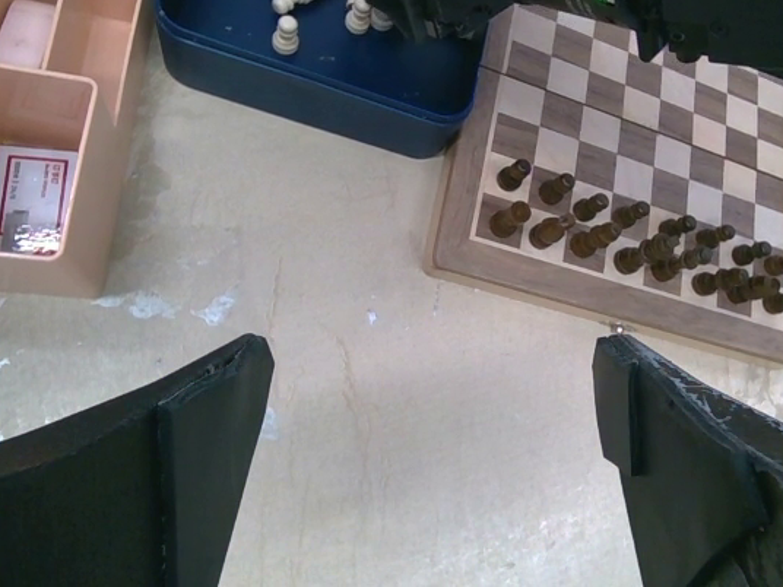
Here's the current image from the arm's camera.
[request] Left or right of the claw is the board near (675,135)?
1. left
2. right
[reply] 2
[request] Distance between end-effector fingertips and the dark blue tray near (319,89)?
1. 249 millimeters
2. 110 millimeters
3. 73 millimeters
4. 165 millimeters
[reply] 1
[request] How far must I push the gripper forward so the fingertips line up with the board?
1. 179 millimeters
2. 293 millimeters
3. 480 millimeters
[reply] 2
